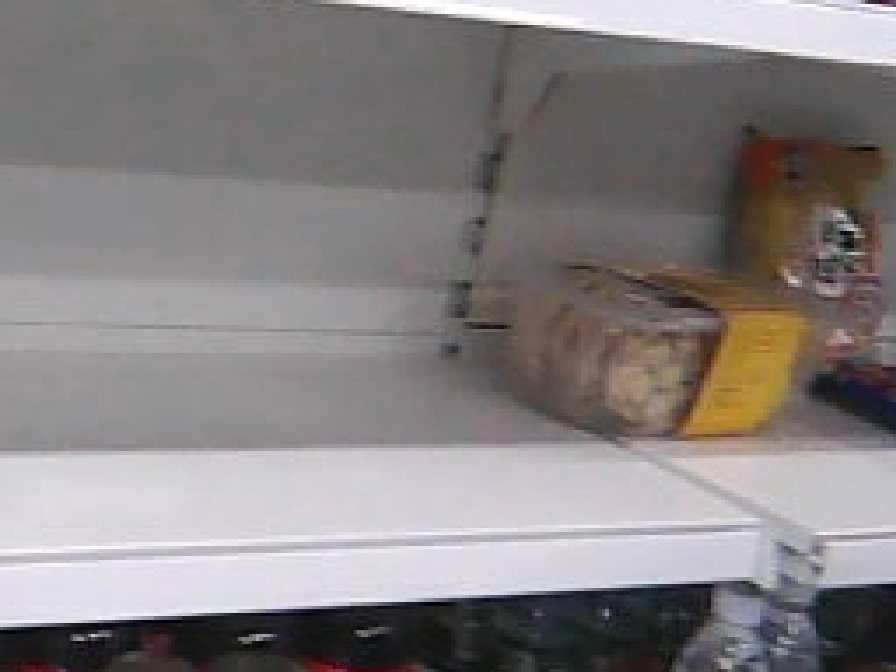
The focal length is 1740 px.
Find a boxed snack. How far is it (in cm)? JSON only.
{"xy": [673, 355], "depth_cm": 109.8}
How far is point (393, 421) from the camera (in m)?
1.086
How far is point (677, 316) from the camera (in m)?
1.101
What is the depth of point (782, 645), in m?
1.105
